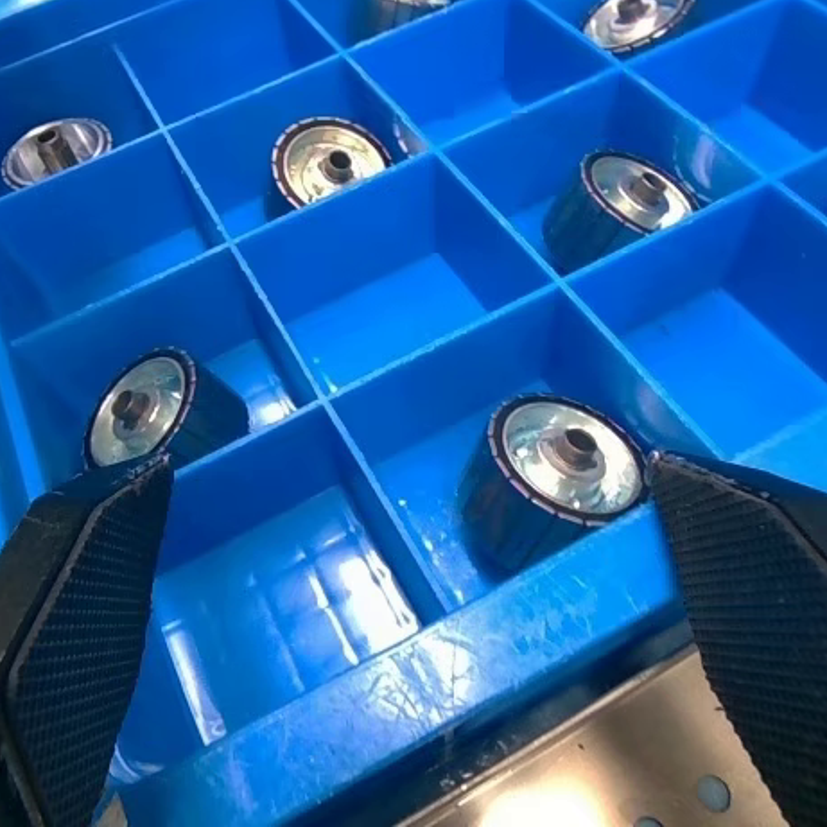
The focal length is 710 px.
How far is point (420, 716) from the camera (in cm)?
9.3
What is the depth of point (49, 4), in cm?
21.0
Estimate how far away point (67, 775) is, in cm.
6.7
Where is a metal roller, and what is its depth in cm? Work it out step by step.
Pixel: (551, 472)
Endpoints: (463, 512), (620, 429)
Apparent size = sqrt((620 - 463)^2 + (512 - 429)^2) = 178 px
True size ≈ 3.6 cm
Depth = focal length * true size / apparent size = 710 * 3.6 / 178 = 14.4 cm
